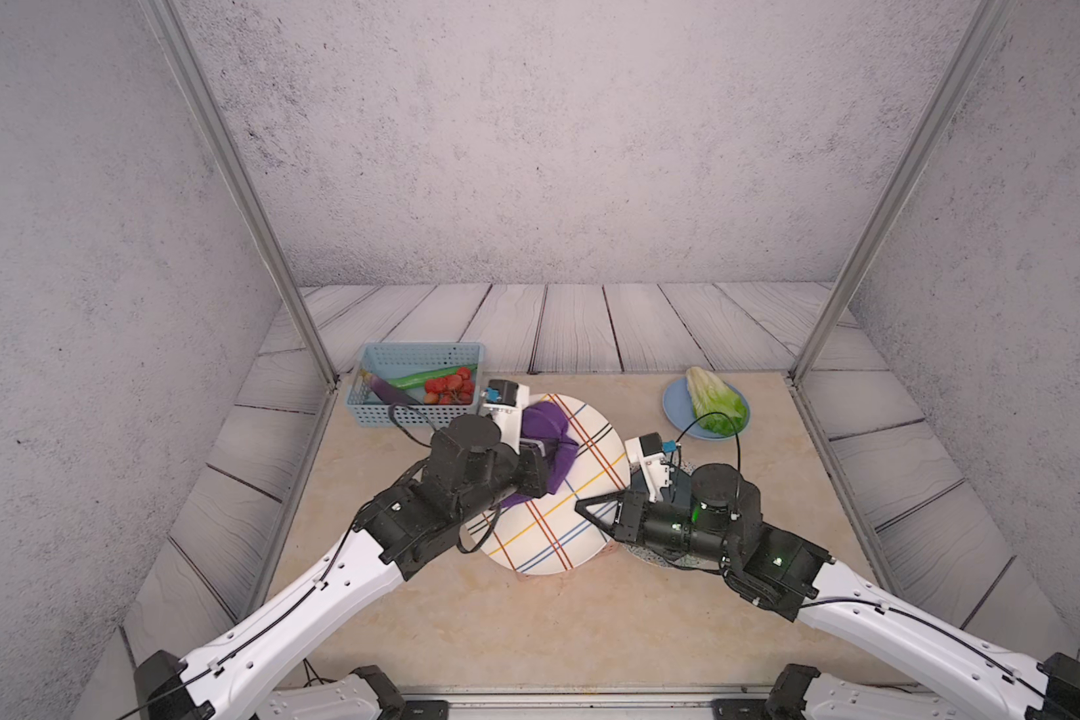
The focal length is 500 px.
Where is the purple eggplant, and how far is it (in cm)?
(389, 394), 117.2 cm
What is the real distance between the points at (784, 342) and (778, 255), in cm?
26.4
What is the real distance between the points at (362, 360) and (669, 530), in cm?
85.9
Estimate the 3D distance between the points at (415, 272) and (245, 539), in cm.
62.2
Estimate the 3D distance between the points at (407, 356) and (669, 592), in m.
0.799
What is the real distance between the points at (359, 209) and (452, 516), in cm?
71.0
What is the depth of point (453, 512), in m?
0.517
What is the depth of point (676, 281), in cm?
107.6
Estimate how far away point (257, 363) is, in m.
0.966
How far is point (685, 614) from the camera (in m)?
0.863
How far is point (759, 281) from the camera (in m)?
1.075
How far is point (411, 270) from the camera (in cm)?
105.6
